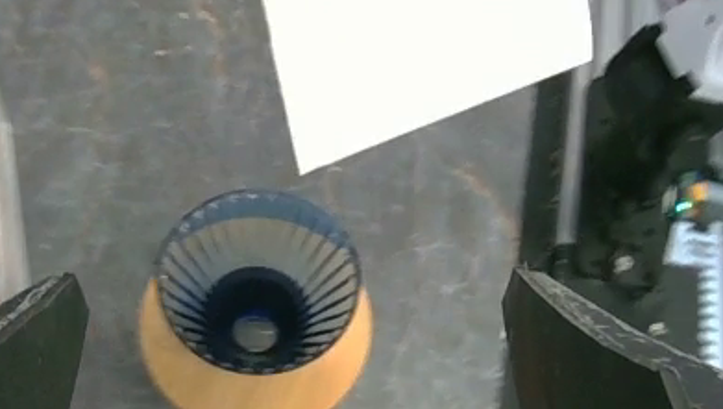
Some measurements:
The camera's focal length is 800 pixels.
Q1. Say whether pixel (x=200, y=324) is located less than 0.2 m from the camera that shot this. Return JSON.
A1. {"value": false}

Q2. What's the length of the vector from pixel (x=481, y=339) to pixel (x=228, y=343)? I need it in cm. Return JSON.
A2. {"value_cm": 23.0}

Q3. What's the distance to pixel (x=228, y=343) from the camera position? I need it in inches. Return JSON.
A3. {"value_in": 16.6}

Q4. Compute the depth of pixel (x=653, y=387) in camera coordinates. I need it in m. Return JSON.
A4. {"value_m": 0.094}

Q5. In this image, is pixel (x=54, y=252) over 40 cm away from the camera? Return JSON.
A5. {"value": true}

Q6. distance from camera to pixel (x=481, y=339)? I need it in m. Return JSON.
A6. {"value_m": 0.587}

